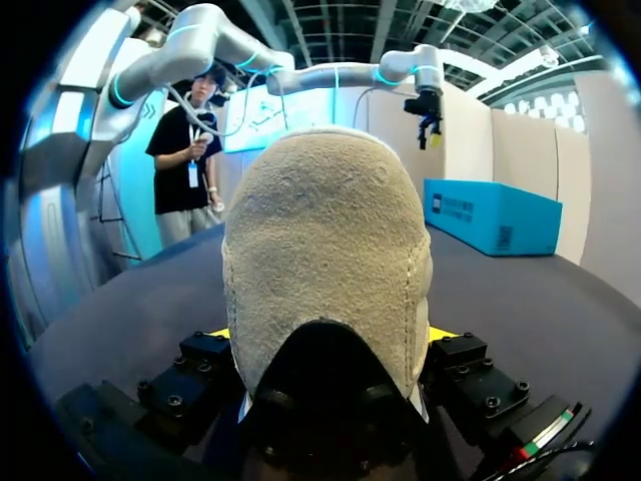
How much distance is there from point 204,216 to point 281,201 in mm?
1271

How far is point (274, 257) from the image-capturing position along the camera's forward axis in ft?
0.20

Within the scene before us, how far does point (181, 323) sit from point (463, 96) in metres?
2.25

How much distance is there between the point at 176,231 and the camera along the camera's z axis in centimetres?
91.0

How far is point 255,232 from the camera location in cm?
6.3

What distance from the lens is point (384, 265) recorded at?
0.06m

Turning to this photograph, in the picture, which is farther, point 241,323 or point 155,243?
point 155,243

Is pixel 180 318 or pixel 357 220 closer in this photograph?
pixel 357 220

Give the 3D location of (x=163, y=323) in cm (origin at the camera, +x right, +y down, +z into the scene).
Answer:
(-15.7, 7.0, 13.8)

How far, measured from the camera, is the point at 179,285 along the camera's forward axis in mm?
208

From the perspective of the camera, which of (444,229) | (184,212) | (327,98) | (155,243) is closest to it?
(444,229)

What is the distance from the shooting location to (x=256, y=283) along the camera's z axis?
0.06 metres

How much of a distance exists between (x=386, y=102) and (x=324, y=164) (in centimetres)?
201.8

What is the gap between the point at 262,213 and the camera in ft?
0.20

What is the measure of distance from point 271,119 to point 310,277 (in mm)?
1896

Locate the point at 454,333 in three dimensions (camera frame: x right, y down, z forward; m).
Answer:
(0.101, 0.073, 0.147)

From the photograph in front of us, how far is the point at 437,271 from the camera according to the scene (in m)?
0.27

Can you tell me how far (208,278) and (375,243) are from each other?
246 millimetres

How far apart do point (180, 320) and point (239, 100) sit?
2.11 meters

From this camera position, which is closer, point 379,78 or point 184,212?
point 379,78

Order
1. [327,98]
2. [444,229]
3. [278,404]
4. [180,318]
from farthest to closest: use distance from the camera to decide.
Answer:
[327,98], [444,229], [180,318], [278,404]

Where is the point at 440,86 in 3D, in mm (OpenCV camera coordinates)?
(321, -484, 441)

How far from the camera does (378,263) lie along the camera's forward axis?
2.40 inches
